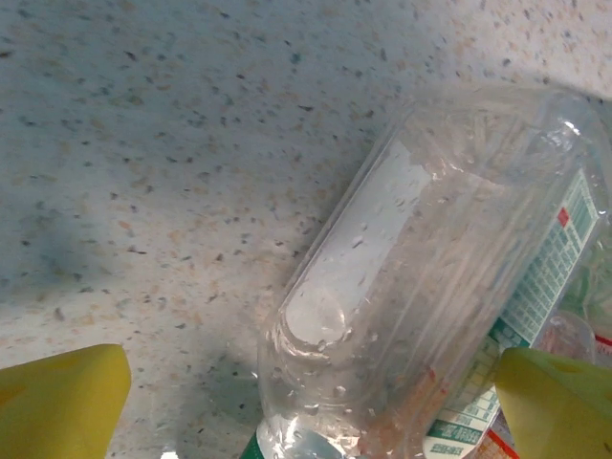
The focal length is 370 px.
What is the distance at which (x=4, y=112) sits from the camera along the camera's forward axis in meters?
0.100

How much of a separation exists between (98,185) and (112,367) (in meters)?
0.053

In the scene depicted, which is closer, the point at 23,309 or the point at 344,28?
the point at 23,309

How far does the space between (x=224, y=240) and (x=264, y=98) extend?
0.160ft

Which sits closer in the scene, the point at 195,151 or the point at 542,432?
the point at 542,432

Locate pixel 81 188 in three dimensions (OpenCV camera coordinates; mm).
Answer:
(-66, -12, 108)

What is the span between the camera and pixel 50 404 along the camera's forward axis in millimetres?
68

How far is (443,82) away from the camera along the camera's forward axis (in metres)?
0.144

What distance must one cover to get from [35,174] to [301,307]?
0.092 meters

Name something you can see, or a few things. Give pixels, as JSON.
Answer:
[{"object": "clear bottle", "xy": [421, 277]}]

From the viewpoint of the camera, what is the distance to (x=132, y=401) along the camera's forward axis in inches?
4.72

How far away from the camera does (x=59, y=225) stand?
0.107m

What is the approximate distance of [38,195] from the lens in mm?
105

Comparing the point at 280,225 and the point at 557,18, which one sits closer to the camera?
the point at 280,225

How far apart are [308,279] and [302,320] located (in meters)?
0.015

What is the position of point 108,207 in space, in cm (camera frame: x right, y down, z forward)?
(-5.9, -0.7, 11.1)

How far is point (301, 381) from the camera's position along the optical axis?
129 mm

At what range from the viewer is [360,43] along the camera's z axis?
0.429 feet
